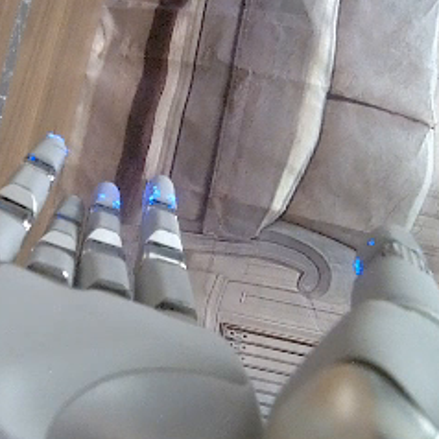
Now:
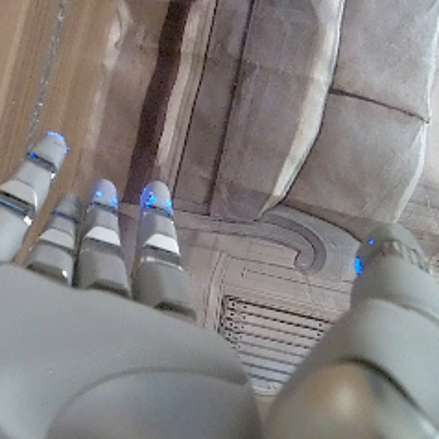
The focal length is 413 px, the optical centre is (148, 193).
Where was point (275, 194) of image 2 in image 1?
[274, 208]
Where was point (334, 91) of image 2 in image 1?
[333, 96]
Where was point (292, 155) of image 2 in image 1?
[290, 166]
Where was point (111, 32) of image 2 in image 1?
[94, 42]
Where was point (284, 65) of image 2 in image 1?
[279, 70]
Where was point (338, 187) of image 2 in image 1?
[341, 199]
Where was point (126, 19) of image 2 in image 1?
[110, 28]
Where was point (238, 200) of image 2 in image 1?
[234, 215]
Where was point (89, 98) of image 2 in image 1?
[70, 108]
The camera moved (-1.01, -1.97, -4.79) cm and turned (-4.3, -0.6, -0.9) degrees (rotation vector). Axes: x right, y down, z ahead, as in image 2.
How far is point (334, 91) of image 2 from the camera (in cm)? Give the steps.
Same point in image 1: (333, 96)
Lens distortion: small, but non-square pixels can throw off triangulation
Estimated depth ≈ 54.2 cm
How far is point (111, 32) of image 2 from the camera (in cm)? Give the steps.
Same point in image 1: (94, 42)
Lens distortion: small, but non-square pixels can throw off triangulation
Estimated depth ≈ 59.3 cm
